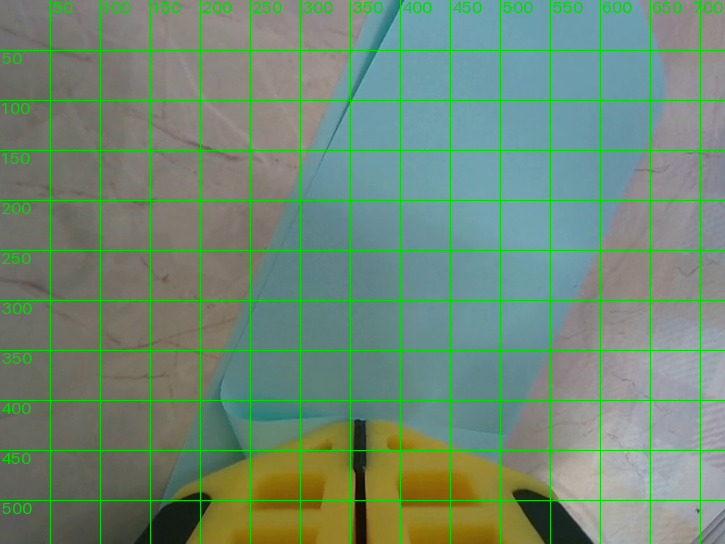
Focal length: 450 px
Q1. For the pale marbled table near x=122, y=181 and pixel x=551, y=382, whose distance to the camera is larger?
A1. Pixel x=551, y=382

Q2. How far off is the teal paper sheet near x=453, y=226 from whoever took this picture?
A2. Roughly 3.7 inches

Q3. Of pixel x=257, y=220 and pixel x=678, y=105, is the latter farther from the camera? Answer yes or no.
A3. Yes

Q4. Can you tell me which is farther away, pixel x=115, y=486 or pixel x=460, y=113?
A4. Pixel x=460, y=113

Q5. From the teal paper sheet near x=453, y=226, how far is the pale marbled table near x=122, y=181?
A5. Roughly 2.4 inches

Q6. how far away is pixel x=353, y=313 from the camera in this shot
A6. Roughly 3.3 inches

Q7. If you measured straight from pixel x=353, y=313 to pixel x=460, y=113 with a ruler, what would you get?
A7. Roughly 1.7 inches

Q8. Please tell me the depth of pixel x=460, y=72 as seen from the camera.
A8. Roughly 3.2 inches

